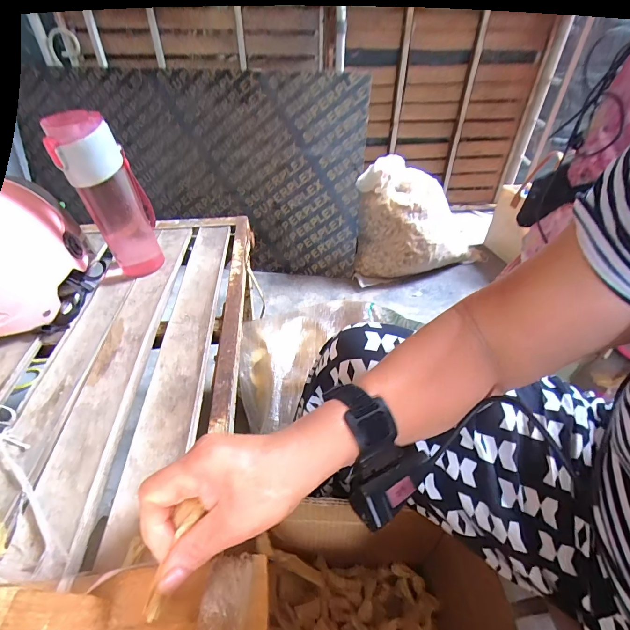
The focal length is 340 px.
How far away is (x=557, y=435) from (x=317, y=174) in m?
1.06

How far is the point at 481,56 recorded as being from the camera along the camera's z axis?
1.79m

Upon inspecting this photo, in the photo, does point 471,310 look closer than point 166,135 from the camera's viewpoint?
Yes

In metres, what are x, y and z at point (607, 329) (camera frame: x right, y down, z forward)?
(0.198, 0.010, 0.228)

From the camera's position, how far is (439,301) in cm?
116.5

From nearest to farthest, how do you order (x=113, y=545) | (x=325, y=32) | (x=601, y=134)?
1. (x=113, y=545)
2. (x=601, y=134)
3. (x=325, y=32)

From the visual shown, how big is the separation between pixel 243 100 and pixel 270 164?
20.1 centimetres

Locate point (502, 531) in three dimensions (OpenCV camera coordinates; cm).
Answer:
(17.0, 19.6, 30.5)

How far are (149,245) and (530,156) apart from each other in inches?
87.10

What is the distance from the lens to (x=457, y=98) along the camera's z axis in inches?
67.49

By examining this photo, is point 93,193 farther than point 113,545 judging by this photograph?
Yes

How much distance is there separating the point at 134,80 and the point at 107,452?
1236 millimetres

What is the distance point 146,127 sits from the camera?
3.655 ft

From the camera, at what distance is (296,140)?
112.1 cm

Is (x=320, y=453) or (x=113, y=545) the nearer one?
(x=320, y=453)

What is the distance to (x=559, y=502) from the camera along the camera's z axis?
0.30 m

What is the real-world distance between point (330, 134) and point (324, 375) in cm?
96.3

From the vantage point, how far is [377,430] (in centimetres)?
25.5

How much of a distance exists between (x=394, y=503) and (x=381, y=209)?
1.12m

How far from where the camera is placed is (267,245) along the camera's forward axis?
4.132 ft

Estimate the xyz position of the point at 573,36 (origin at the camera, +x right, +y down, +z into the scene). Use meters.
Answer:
(1.381, -1.486, 1.796)

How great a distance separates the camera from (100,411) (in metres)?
0.35

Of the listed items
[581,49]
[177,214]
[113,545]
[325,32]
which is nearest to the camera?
[113,545]
